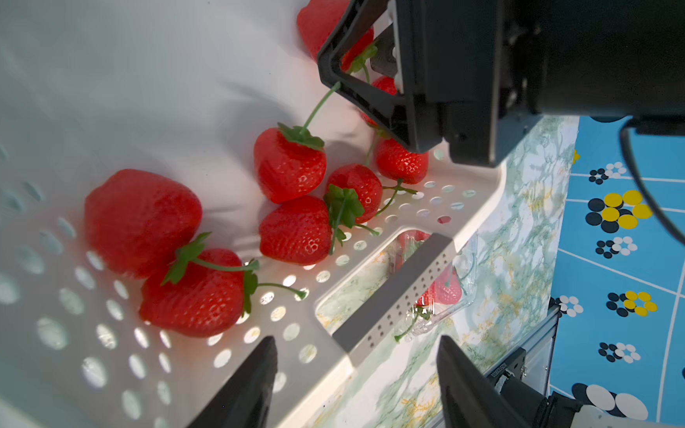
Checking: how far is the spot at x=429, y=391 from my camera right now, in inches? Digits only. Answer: 12.9
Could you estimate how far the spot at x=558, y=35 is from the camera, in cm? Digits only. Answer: 6.8
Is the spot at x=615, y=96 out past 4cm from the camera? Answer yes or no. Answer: yes
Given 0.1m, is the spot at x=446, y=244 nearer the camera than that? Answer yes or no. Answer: no
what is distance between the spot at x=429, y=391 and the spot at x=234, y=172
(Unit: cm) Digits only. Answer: 33.3
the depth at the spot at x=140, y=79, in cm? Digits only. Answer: 12.2
